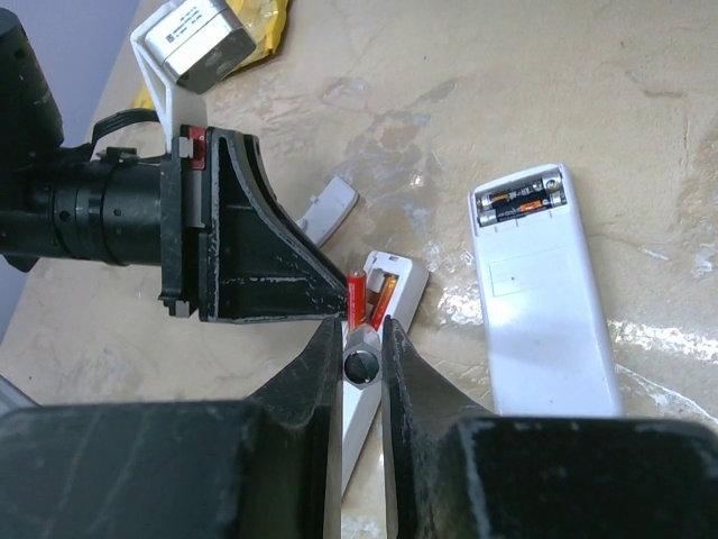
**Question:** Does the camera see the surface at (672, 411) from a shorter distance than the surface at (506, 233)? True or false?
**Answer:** True

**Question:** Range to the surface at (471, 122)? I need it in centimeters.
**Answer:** 27.8 centimetres

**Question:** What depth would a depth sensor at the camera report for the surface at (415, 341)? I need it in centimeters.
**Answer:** 25.7 centimetres

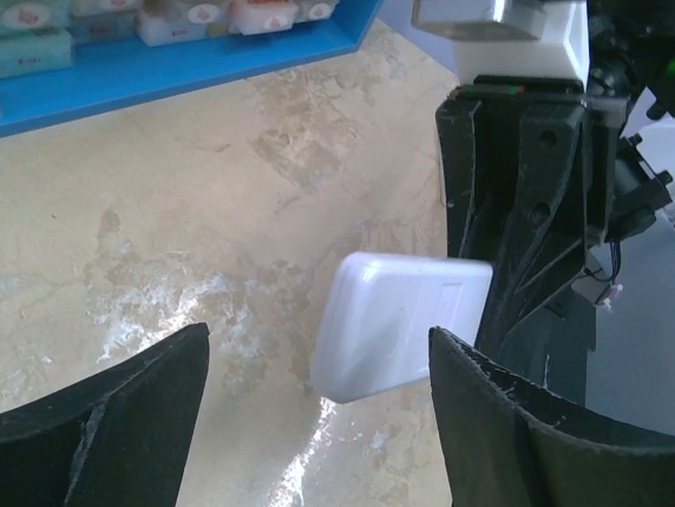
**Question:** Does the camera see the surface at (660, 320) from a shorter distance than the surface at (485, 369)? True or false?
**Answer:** False

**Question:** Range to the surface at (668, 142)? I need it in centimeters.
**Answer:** 42.3 centimetres

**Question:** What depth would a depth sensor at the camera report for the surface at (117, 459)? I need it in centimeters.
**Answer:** 8.7 centimetres

